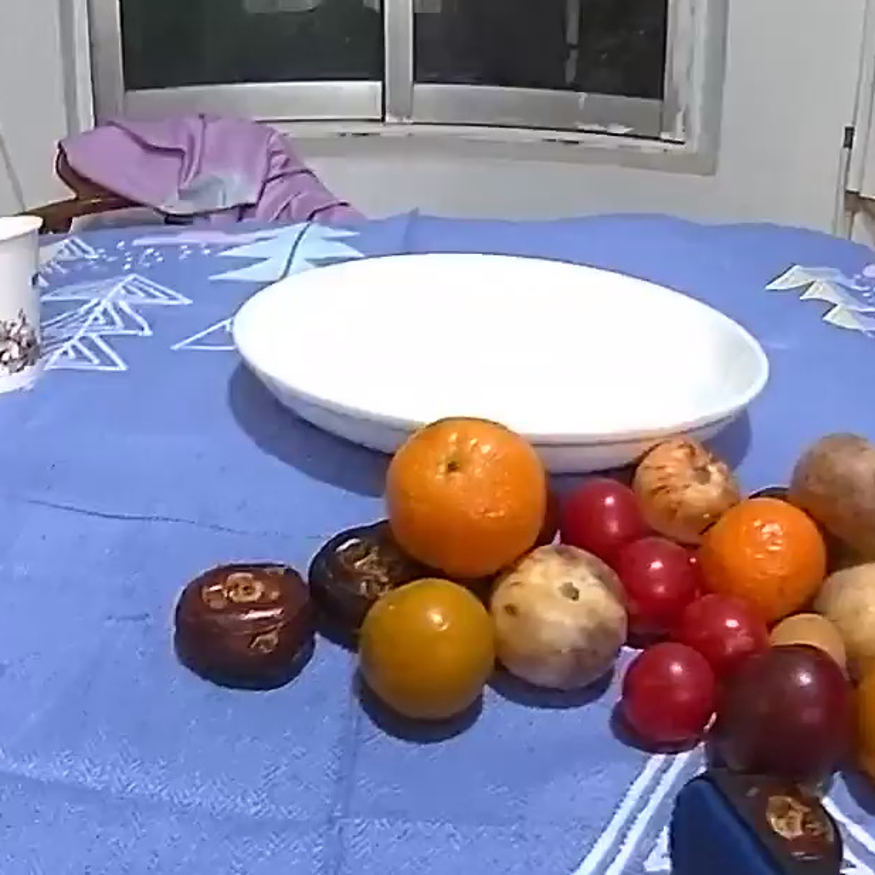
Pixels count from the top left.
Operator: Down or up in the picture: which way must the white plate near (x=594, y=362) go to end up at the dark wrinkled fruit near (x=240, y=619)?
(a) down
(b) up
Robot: a
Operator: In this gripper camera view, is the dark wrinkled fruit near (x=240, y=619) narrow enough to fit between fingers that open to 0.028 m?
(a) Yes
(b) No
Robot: b
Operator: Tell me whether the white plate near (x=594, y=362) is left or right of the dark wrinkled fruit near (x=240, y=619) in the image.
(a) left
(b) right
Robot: b
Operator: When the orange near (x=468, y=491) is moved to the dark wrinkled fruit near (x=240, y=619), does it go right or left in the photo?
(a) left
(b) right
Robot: a
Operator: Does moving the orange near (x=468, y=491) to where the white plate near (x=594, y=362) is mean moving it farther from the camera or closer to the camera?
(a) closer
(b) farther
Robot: b
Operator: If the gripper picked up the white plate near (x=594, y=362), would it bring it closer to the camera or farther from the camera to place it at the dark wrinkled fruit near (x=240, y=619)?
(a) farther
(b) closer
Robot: b
